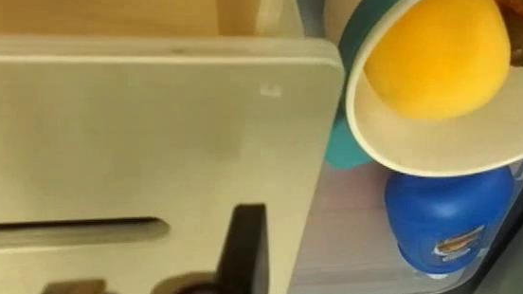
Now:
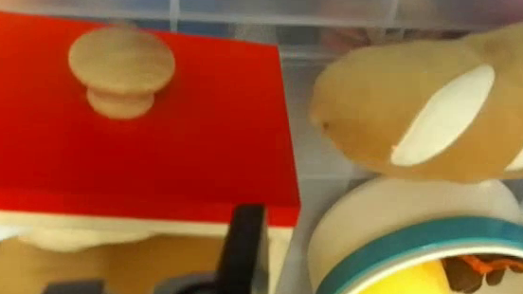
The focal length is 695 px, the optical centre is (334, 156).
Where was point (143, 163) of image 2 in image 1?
out of view
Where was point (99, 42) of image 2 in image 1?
out of view
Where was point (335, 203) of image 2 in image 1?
out of view
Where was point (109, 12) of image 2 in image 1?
out of view
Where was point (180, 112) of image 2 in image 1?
out of view
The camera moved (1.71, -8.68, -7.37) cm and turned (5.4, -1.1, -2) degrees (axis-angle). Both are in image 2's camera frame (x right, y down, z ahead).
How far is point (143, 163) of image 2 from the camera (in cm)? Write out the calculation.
In image 1: out of view, so can't triangulate
Depth ≈ 21.3 cm
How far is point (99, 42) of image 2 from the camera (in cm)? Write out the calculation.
In image 1: out of view, so can't triangulate
Depth ≈ 21.9 cm
